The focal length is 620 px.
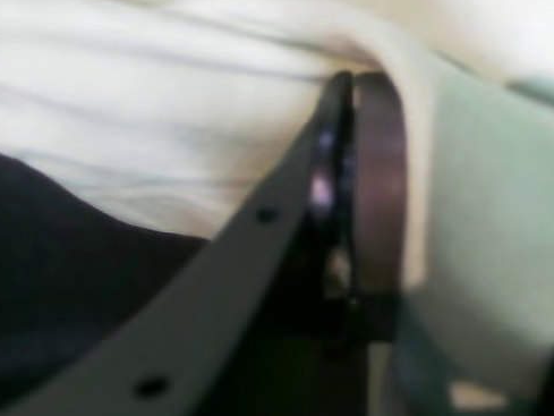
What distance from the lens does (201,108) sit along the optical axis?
0.162 m

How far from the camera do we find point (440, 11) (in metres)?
0.134

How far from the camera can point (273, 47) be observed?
0.495 feet

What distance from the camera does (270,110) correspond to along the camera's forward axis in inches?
6.10

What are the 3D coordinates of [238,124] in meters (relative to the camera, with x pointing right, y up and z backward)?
(-0.009, 0.021, -0.159)

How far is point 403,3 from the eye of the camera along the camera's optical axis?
13.8 centimetres

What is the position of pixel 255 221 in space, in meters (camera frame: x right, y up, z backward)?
(-0.003, -0.002, -0.092)

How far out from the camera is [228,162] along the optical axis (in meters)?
0.163

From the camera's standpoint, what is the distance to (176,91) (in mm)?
165

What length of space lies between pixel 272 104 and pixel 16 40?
0.242 feet

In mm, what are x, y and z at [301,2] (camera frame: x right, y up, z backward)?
(6, 49, -147)

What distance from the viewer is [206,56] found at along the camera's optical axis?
15.8 cm

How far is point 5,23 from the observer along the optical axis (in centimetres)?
17.9
